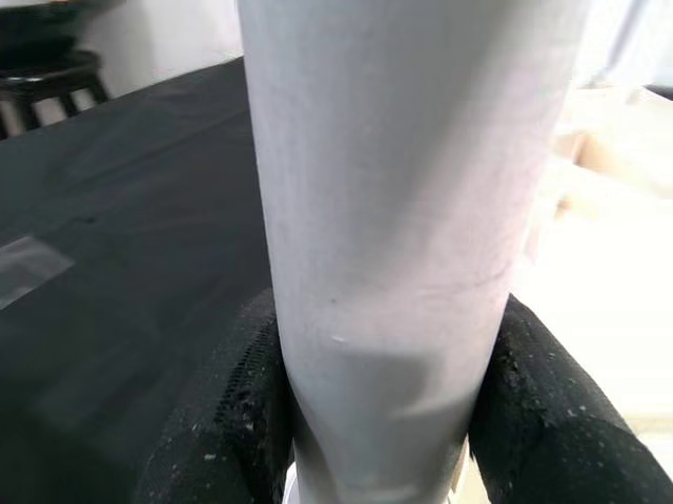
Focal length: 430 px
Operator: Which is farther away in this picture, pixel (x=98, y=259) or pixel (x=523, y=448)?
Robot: pixel (x=98, y=259)
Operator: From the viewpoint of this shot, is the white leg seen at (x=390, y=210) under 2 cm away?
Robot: nope
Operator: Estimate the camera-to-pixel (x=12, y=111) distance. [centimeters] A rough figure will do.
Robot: 89 cm
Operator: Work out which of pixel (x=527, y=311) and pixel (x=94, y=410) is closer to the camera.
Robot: pixel (x=527, y=311)
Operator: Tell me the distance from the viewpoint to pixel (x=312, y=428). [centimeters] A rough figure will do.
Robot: 7 cm
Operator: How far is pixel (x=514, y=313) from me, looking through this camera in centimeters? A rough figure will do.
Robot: 7 cm
